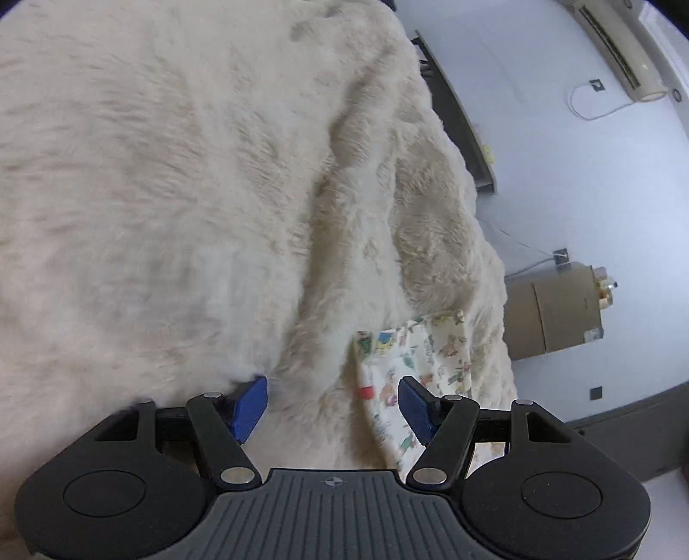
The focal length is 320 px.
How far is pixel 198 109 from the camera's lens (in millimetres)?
109

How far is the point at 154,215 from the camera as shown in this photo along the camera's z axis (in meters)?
0.09

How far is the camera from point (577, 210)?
1473mm

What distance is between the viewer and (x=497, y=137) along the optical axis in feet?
5.37

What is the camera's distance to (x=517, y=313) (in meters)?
1.32

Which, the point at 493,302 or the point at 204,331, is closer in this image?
the point at 204,331

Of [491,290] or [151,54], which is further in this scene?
[491,290]

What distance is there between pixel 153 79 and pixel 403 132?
280 millimetres

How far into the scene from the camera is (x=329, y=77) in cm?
22.7

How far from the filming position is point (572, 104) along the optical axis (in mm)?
1339

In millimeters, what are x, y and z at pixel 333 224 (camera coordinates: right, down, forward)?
(2, -47, 188)

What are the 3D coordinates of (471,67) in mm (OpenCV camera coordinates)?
(952, -1592, 1584)

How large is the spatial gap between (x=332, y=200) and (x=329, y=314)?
0.07m

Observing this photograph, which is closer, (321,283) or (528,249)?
(321,283)

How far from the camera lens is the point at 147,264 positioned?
0.09 metres

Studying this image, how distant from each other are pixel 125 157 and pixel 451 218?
12.07 inches

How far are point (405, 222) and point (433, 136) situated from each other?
0.13 meters

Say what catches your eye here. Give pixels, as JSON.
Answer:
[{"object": "printed garment", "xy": [414, 358]}]
